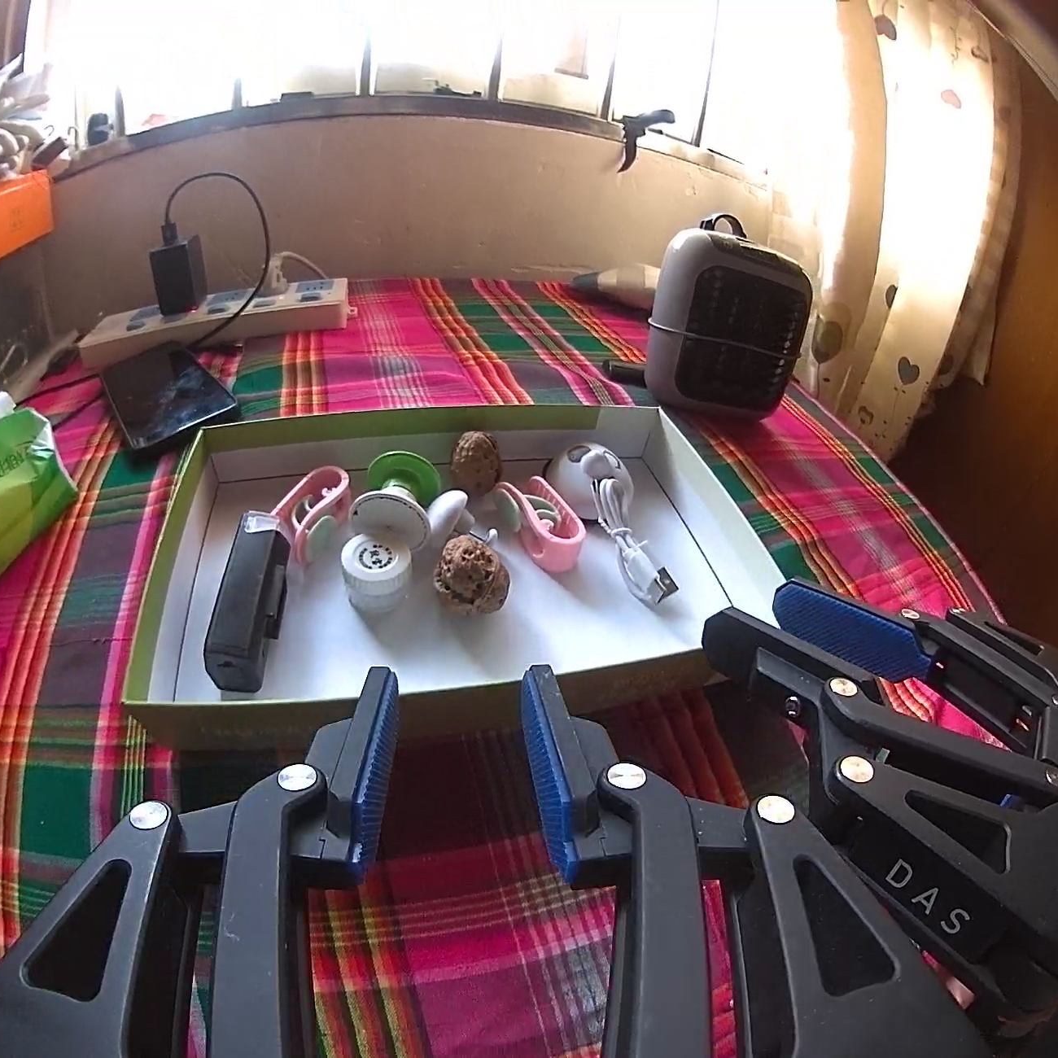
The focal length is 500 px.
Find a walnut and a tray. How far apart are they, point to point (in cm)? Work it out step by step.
Walnut: at (469, 574), depth ≈ 17.6 cm
Tray: at (720, 522), depth ≈ 21.2 cm
Offset across the image ≈ 12.1 cm
Depth offset = 21.2 − 17.6 = 3.6 cm
Total distance = √(offset across the image² + depth offset²) = √(12.1² + 3.6²) = 12.6 cm
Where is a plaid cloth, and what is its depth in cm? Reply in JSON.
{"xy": [460, 937], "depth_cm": 11.6}
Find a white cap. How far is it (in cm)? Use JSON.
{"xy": [376, 570], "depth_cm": 18.3}
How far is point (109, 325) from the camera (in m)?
0.351
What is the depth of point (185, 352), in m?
0.329
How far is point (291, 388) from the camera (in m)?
0.307
